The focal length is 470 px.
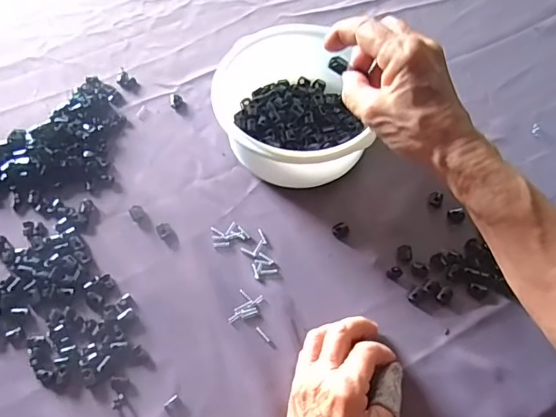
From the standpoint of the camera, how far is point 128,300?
1.367ft

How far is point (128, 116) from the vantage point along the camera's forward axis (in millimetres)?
511

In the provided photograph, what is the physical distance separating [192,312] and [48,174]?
0.20m

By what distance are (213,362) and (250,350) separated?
0.104 feet

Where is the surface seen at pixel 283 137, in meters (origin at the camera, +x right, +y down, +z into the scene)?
(0.005, -0.073, 0.485)

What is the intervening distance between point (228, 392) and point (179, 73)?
0.35 m

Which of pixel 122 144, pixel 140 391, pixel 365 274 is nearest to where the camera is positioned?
pixel 140 391

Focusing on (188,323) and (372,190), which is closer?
(188,323)

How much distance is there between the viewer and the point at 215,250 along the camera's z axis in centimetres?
44.0

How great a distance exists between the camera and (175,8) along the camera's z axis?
1.932 feet

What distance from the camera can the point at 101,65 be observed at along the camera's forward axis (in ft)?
1.77

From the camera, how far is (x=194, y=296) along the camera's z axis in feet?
1.37

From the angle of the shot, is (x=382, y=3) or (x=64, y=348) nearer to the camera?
(x=64, y=348)

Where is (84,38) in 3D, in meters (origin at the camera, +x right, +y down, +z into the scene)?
(-0.232, -0.203, 0.562)

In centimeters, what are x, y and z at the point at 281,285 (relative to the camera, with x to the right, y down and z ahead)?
(0.3, 7.0, 42.7)

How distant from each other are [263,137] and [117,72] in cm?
19.5

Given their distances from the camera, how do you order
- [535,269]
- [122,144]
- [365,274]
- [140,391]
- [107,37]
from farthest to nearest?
[107,37], [122,144], [365,274], [140,391], [535,269]

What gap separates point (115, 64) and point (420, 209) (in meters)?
0.38

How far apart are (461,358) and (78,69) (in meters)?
0.50

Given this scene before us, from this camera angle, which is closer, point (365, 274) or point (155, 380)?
point (155, 380)

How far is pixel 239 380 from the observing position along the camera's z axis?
38.5 cm

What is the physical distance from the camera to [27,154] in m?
0.47

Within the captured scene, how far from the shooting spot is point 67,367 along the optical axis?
0.39 metres
